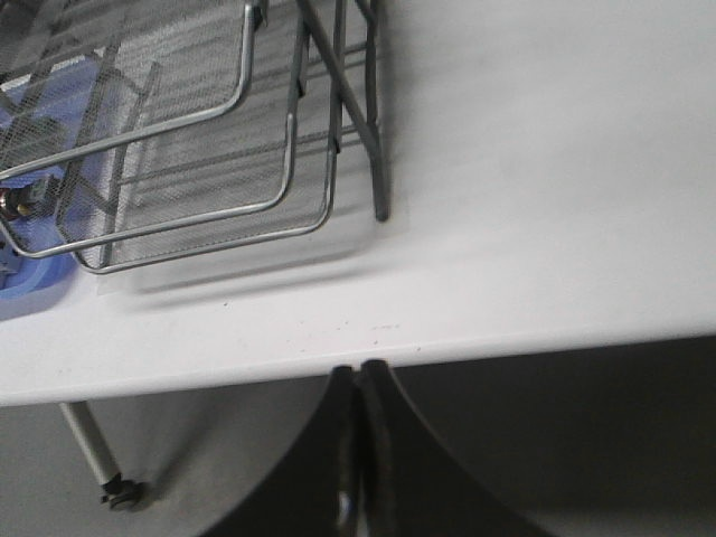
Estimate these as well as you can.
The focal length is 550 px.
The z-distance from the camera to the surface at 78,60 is 41.5 cm.
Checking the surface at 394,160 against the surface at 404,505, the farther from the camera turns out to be the surface at 394,160.
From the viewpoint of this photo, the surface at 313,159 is 48.5 cm away.
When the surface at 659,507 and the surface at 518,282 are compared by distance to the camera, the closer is the surface at 518,282.
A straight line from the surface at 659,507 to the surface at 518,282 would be 78.4 cm long.
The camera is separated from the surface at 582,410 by 103.8 cm.
